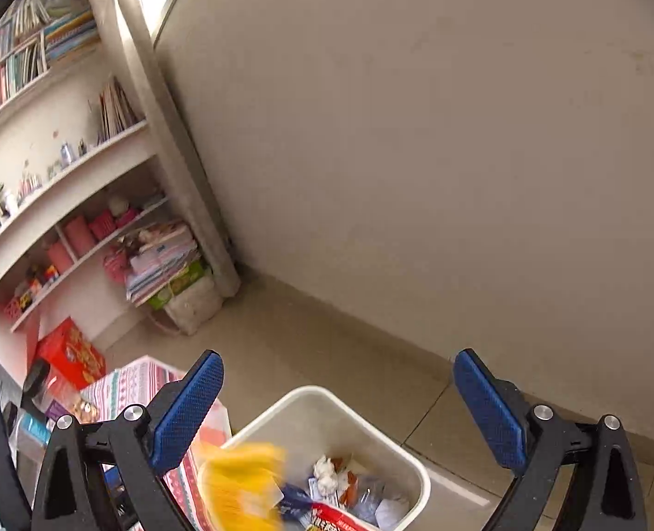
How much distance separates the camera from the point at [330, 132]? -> 42.6 cm.
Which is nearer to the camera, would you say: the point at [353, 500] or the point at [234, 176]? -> The point at [353, 500].
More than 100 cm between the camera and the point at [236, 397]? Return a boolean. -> False
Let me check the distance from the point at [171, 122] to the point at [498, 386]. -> 101.3 cm.
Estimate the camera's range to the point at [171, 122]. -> 74.3 cm.
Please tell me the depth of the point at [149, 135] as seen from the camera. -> 72.2 cm.
